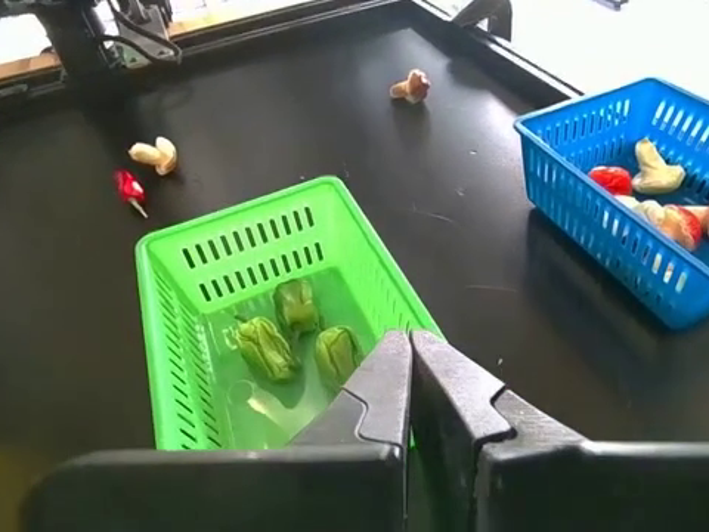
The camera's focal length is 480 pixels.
Operator: Distance of point <497, 102> from the lens?
Robot: 427 millimetres.
Operator: Please report the distance between the lens and point <263, 86>.
Robot: 499 millimetres.
Operator: Of point <89, 280> and point <145, 164>, which is a longer way from the camera?
Robot: Point <145, 164>.
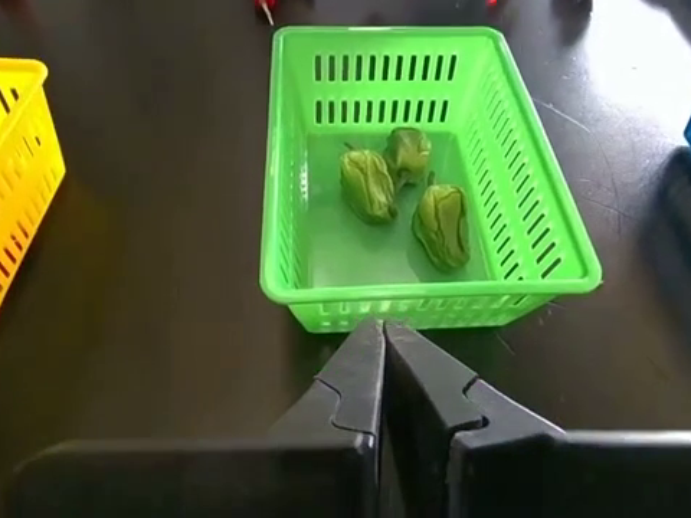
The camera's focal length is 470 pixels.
Operator: Distance of point <660, 271> from the lens?
Robot: 231 millimetres.
Operator: Please report the distance between the lens and point <603, 108>.
Robot: 299 millimetres.
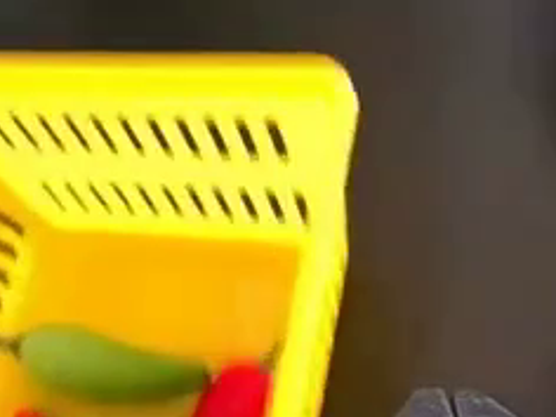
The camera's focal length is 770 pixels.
Operator: Distance of point <399, 8> from the lens?
Robot: 232 millimetres.
Operator: Please report the distance between the lens and point <257, 163>.
Robot: 180 millimetres.
